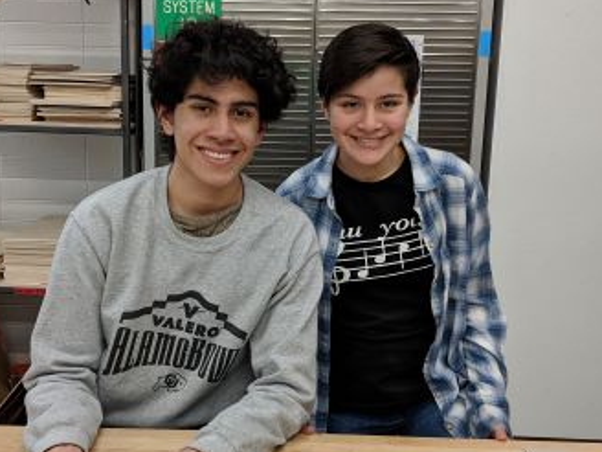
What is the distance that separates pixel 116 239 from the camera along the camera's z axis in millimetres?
1357

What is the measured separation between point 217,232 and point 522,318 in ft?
5.46

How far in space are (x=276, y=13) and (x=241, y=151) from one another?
4.23 ft

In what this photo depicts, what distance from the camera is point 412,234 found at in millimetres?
1654

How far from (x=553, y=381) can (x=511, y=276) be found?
402 millimetres

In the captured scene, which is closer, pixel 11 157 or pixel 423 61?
pixel 423 61

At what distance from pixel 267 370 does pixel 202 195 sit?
32cm

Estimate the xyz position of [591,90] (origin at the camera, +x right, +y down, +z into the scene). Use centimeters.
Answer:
(92, -42, 266)

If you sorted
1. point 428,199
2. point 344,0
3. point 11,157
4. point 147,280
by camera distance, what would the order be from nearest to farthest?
point 147,280, point 428,199, point 344,0, point 11,157

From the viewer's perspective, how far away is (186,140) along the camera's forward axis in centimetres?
139

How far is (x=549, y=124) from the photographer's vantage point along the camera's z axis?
2668 millimetres

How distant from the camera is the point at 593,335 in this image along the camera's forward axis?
2.80 m

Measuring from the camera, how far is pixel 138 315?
1.35 meters

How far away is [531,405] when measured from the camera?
2833mm

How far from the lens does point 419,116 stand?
2.64 meters

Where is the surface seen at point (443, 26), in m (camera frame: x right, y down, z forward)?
(0.44, -0.61, 2.58)

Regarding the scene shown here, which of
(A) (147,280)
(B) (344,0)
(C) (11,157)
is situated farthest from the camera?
(C) (11,157)

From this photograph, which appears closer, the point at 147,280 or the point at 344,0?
the point at 147,280

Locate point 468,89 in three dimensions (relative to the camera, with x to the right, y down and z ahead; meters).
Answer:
(0.53, -0.43, 2.63)

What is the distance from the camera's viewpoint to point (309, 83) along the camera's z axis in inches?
103

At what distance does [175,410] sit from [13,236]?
1.54 m

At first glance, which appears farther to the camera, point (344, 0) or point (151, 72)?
point (344, 0)

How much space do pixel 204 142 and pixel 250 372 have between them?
15.9 inches
